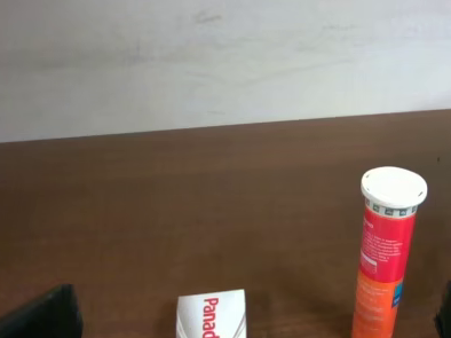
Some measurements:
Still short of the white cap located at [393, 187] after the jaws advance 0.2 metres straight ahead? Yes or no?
No
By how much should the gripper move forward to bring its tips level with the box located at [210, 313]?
Approximately 12.0 centimetres
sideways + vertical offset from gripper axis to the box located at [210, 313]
Left: 3.7 centimetres and down: 13.4 centimetres
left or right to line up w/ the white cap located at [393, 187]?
Right
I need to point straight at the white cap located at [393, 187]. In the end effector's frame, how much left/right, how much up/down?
Right: 7.1 centimetres and down: 2.4 centimetres
